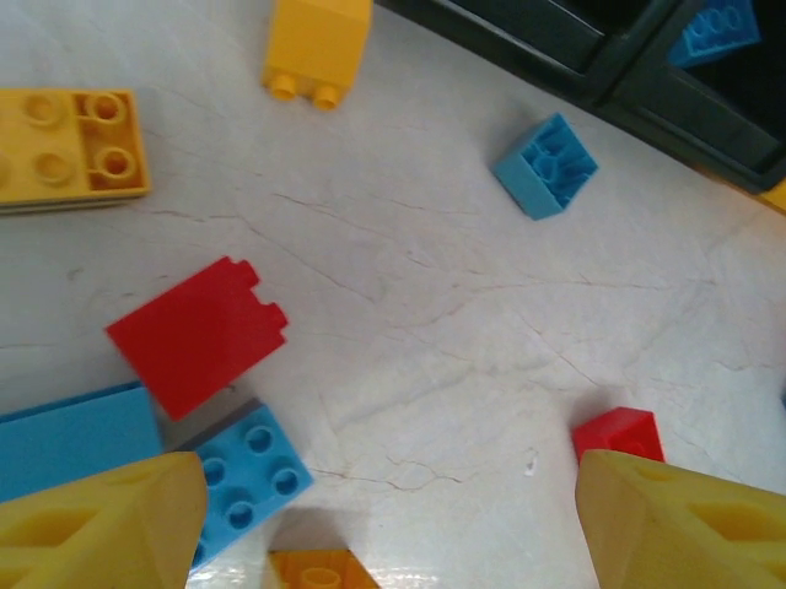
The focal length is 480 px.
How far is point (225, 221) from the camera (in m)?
0.17
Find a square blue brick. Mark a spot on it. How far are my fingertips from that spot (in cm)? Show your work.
Where the fingertips would meet: pixel (390, 478), depth ~ 9.3 cm
Square blue brick: pixel (252, 471), depth ~ 14.9 cm
Ahead = object depth - fingertip depth = 14.9 - 9.3 = 5.6 cm
Right of the fingertips ~ -4.2 cm
Down from the fingertips ~ 2.0 cm
Straight-line distance = sqrt(ahead**2 + right**2 + down**2) = sqrt(5.6**2 + (-4.2)**2 + 2.0**2) = 7.3 cm
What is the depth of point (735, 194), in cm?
28.9
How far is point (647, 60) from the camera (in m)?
0.19
